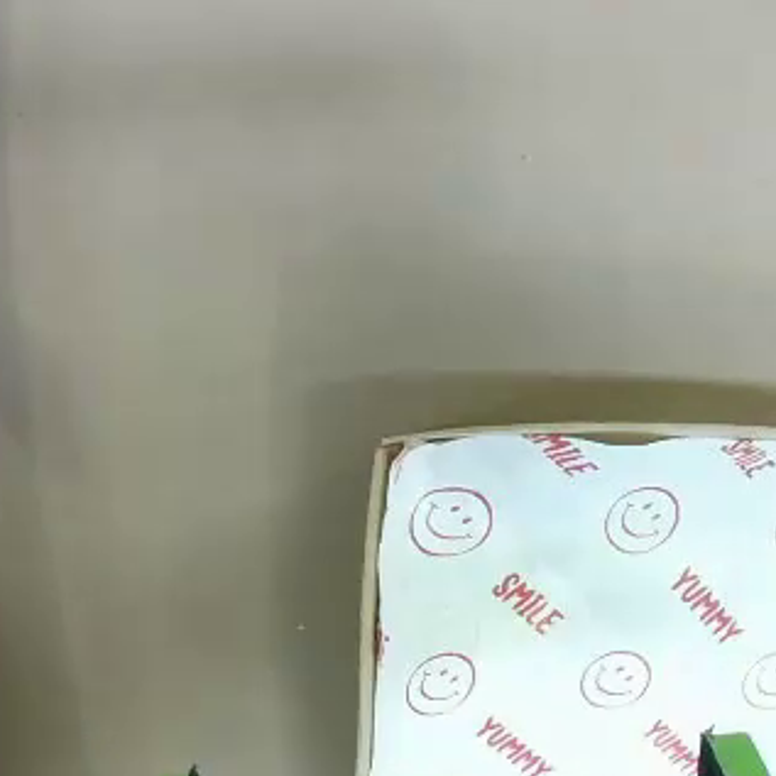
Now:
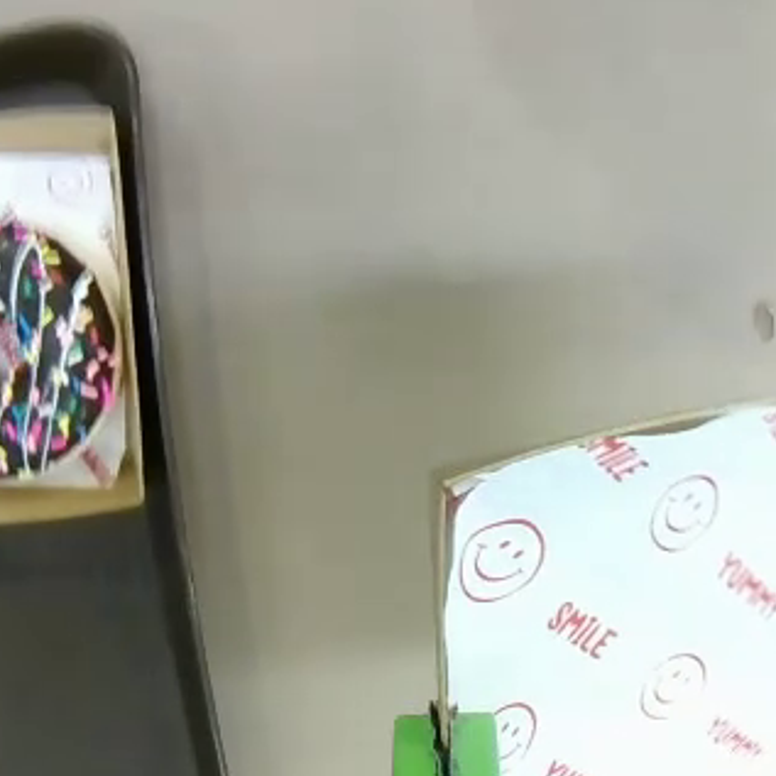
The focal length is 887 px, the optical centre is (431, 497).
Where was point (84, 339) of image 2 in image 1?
out of view
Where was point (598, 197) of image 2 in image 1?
out of view
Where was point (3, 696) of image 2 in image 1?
out of view
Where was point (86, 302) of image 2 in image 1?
out of view
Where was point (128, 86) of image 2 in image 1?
out of view
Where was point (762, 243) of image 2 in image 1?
out of view
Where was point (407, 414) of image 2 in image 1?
[353, 167]
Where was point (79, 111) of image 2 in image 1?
out of view
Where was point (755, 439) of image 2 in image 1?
moved
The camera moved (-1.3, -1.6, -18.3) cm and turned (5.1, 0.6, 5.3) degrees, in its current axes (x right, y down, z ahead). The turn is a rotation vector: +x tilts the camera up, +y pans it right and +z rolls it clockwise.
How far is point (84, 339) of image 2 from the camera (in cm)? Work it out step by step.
Match in image 1: out of view, so can't triangulate
Depth ≈ 29.2 cm
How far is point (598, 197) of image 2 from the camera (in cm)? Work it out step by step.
Match in image 1: out of view, so can't triangulate
Depth ≈ 34.2 cm
